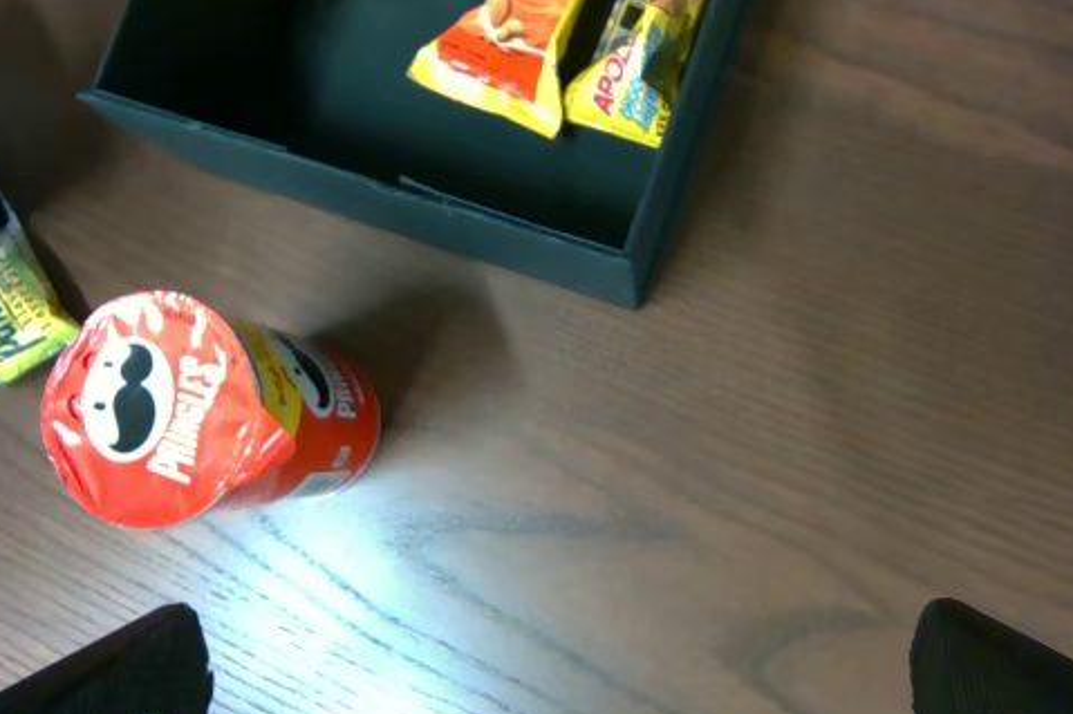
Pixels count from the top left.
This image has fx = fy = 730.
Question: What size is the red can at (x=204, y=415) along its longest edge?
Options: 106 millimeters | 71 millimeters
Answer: 106 millimeters

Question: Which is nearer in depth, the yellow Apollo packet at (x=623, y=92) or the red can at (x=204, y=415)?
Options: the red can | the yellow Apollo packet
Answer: the red can

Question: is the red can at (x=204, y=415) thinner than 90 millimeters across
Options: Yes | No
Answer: Yes

